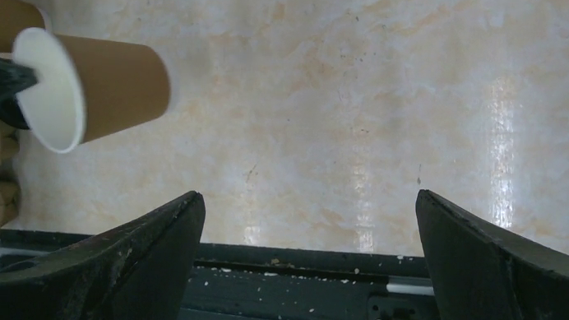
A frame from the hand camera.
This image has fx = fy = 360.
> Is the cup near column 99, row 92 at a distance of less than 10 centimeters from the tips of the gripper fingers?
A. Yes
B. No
B. No
